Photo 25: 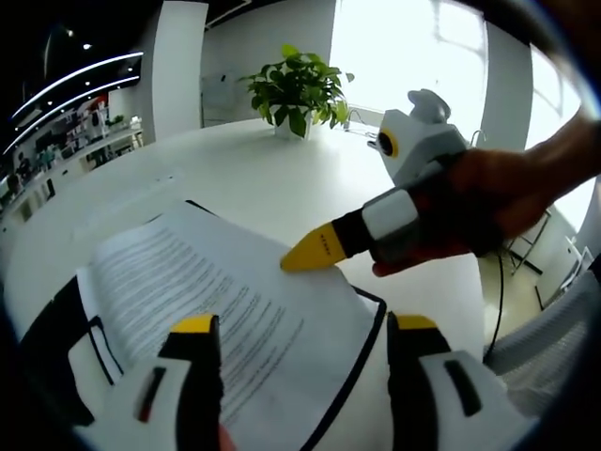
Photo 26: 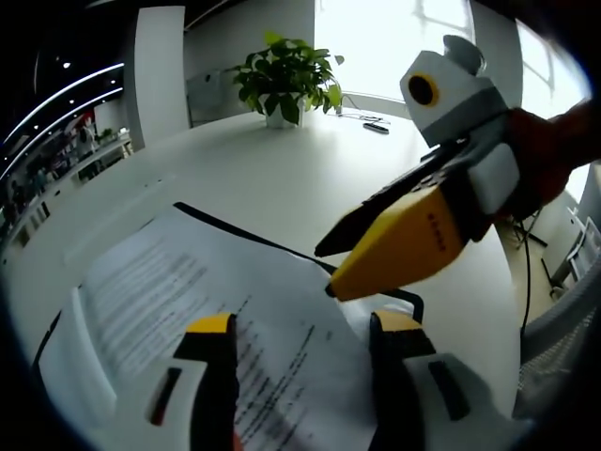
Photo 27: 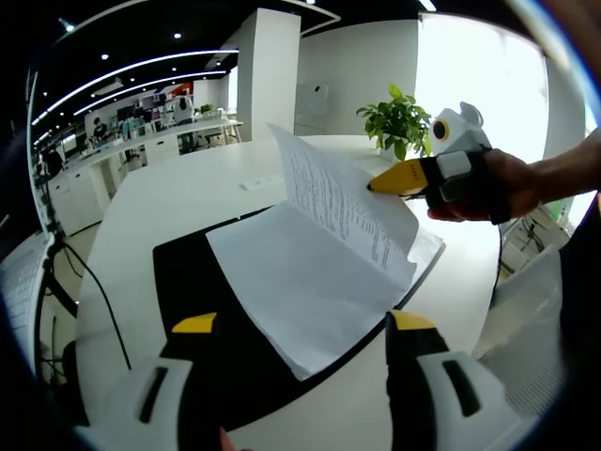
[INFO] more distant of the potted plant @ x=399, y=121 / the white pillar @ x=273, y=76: The white pillar
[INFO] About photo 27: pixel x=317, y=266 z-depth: 28.1 cm
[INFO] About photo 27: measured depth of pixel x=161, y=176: 58.4 cm
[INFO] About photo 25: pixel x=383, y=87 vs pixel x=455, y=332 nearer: Pixel x=455, y=332
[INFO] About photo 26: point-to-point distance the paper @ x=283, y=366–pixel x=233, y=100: 302.5 cm
